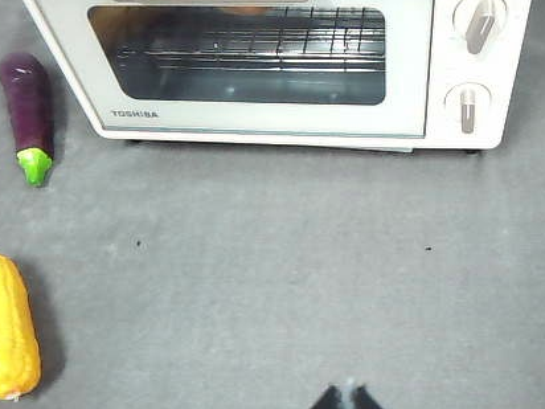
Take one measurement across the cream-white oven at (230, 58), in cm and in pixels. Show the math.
Actual size: about 35.9 cm
Edge pixels: (56, 58), (517, 58)
Size in the image = 517 - 56 = 461 px
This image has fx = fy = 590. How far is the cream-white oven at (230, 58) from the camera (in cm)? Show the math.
Distance = focal length * actual size / size in the image = 590 * 35.9 / 461 = 45.9 cm
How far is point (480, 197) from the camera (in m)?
0.527
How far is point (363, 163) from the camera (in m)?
0.554
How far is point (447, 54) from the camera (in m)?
0.439
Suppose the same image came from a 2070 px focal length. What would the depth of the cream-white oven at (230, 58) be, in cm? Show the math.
Distance = focal length * actual size / size in the image = 2070 * 35.9 / 461 = 161.2 cm
